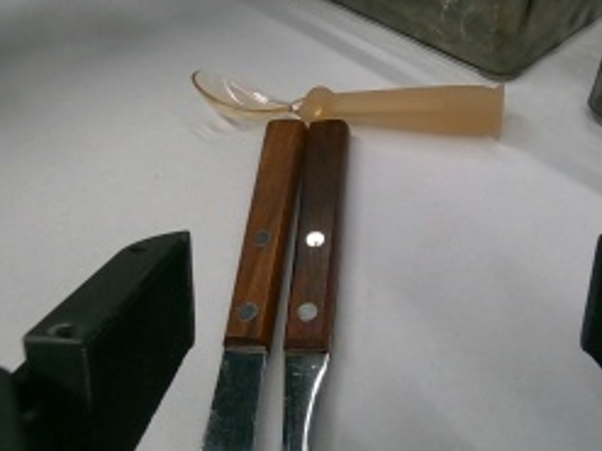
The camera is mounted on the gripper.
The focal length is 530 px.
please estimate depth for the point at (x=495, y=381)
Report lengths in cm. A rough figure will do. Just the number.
14
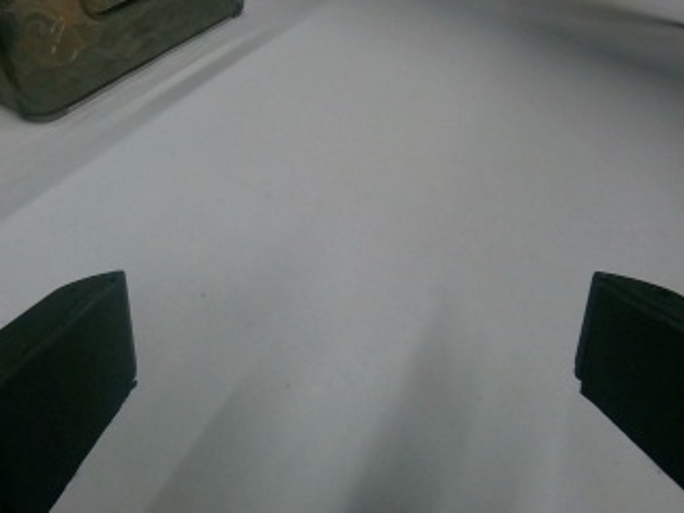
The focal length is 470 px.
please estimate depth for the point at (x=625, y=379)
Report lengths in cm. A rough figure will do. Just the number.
7
